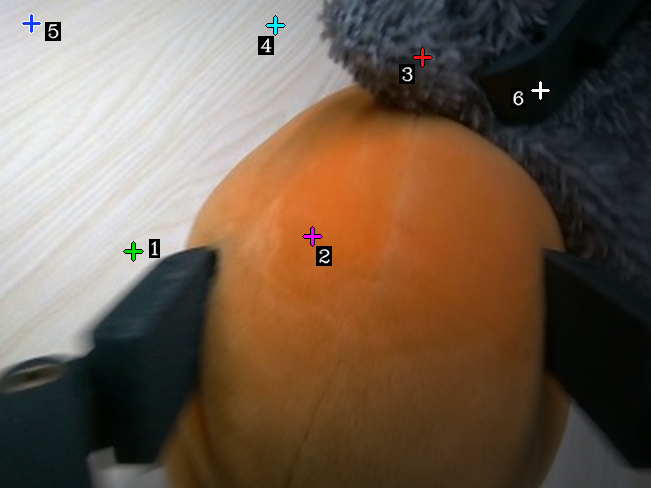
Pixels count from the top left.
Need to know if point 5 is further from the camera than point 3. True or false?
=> True
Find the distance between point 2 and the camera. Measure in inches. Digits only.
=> 3
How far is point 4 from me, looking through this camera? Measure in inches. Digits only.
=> 15
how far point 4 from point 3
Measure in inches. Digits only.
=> 13
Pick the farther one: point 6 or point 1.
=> point 1
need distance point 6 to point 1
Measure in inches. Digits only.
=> 8
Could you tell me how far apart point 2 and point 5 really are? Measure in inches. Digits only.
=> 17
